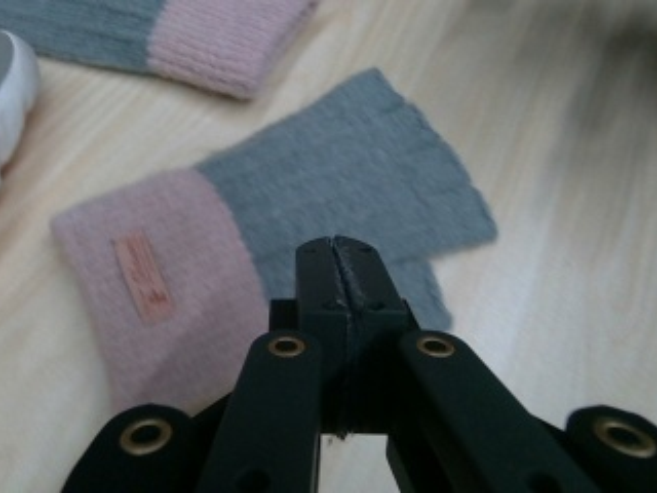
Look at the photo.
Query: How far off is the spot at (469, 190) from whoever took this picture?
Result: 0.195m
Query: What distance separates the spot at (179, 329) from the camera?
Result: 0.148m
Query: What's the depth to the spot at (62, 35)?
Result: 0.188m
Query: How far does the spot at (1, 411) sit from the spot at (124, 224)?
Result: 0.071m
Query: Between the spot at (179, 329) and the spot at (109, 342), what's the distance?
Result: 0.023m
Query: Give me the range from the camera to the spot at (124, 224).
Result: 0.158m
